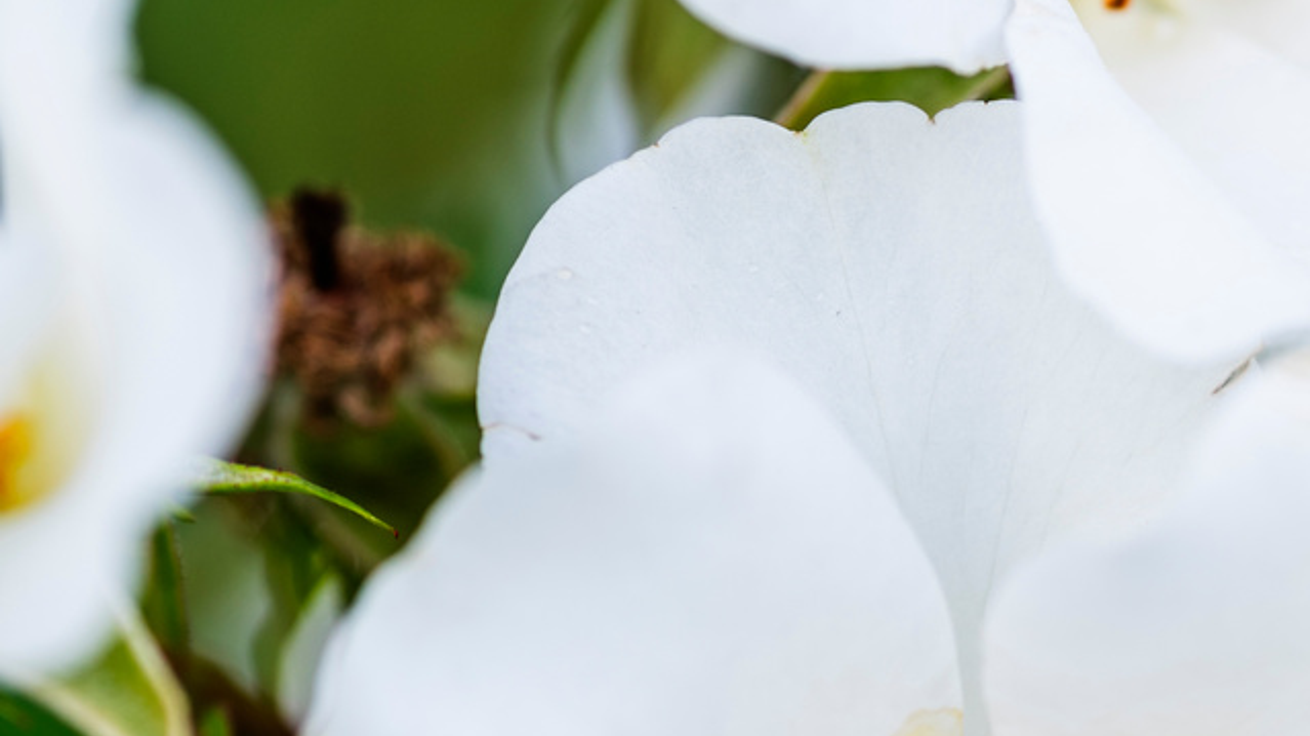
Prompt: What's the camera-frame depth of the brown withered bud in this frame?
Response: approx. 19.9 cm

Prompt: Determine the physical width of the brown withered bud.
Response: approx. 1.0 cm

